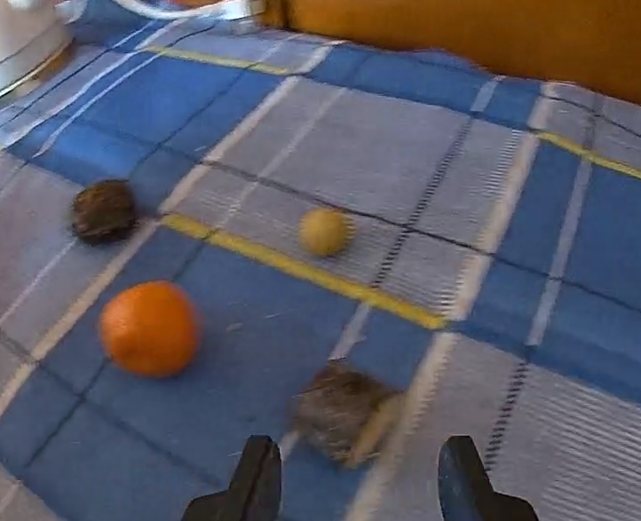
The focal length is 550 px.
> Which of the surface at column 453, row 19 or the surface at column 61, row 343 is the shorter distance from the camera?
the surface at column 61, row 343
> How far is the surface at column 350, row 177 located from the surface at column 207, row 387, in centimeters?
14.2 cm
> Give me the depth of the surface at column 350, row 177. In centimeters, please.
30.3 cm
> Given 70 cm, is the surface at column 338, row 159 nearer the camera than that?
yes
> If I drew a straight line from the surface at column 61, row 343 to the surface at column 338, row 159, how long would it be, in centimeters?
18.3 cm
